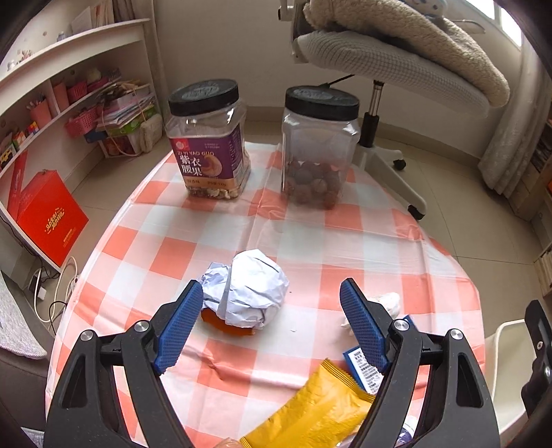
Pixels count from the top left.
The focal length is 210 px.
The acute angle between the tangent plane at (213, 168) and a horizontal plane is 86°.
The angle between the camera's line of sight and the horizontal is 51°.
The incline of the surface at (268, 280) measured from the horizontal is 40°.
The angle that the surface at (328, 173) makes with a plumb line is 6°.
